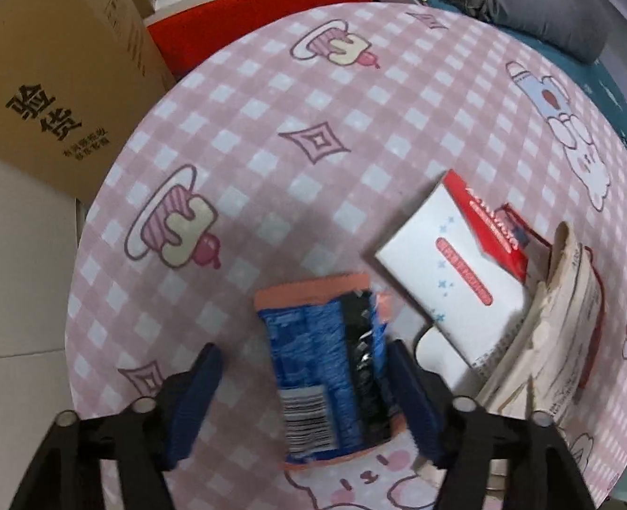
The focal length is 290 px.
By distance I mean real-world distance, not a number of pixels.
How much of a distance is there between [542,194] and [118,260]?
0.24 meters

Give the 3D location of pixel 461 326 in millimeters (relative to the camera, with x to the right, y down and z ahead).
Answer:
(62, 29, 106)

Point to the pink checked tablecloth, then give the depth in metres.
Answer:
(300,170), 0.131 metres

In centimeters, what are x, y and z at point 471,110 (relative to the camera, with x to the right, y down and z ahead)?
(9.7, -8.9, 14.2)

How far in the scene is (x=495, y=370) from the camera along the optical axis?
100 millimetres

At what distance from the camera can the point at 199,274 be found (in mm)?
121

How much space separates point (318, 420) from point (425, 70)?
7.76 inches

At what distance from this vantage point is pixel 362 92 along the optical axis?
0.14m

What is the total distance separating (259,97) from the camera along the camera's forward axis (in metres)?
0.14

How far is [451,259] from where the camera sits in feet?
0.34

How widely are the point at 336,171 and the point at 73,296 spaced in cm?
15.4

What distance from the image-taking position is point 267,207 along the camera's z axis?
0.417ft

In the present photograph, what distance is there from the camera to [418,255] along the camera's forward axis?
106 millimetres

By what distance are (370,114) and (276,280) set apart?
97 mm

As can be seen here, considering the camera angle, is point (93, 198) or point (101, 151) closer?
point (101, 151)

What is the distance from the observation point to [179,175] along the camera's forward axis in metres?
0.13

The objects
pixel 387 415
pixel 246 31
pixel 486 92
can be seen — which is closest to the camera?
pixel 387 415

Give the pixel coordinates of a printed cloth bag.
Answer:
(555,335)

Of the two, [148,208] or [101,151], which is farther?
[101,151]

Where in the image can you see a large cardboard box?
[46, 75]

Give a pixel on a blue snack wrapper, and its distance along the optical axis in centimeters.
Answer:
(319,368), 9.9 centimeters
